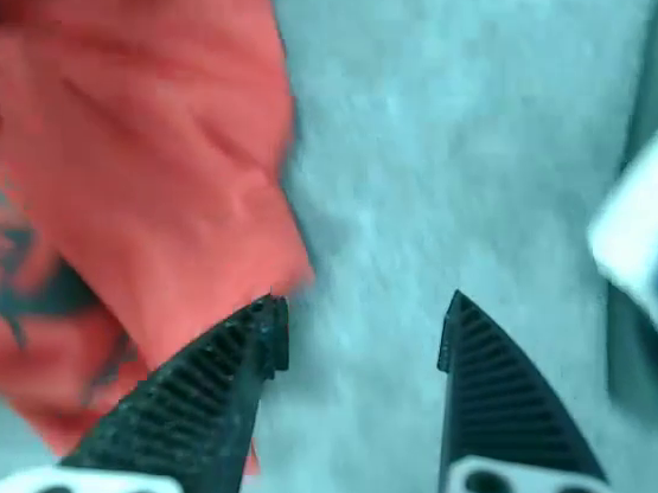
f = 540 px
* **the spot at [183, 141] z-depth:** 8 in.
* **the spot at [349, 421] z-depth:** 9 in.
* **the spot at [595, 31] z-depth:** 8 in.
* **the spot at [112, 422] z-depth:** 4 in.
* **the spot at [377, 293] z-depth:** 9 in.
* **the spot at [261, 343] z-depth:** 5 in.
